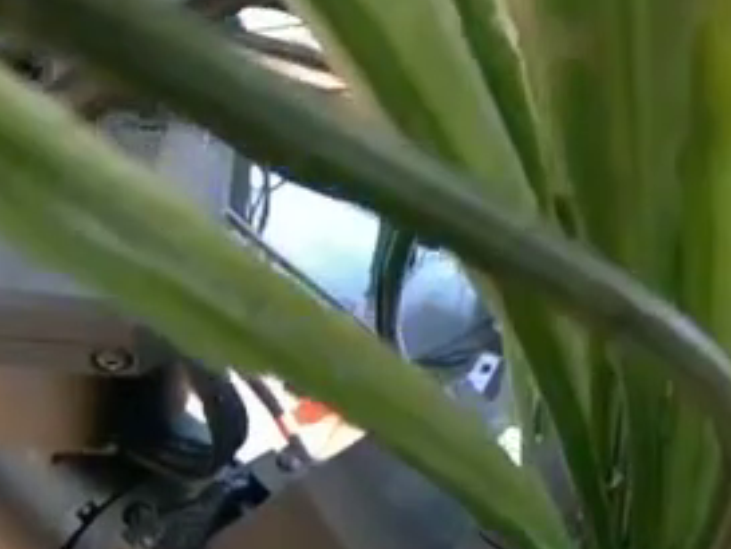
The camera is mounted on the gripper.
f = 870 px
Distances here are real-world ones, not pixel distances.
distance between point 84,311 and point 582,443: 0.113 m
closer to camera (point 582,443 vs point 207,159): point 582,443
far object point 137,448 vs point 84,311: point 137,448
